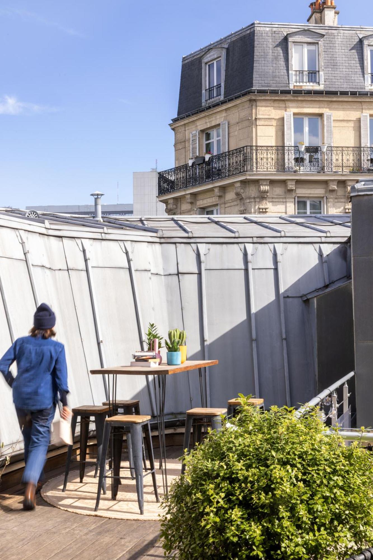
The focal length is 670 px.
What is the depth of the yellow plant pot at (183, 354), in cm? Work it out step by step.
Edge pixels: (182, 345), (182, 363)
True size: about 20.5 cm
Apparent size = 363 - 345 = 18 px
Depth = focal length * true size / apparent size = 670 * 20.5 / 18 = 763.1 cm
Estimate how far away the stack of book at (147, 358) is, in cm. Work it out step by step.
Edge pixels: (132, 358), (160, 359)
True size: about 29.4 cm
Apparent size = sqrt((160 - 132)^2 + (359 - 358)^2) = 28 px
Depth = focal length * true size / apparent size = 670 * 29.4 / 28 = 703.5 cm
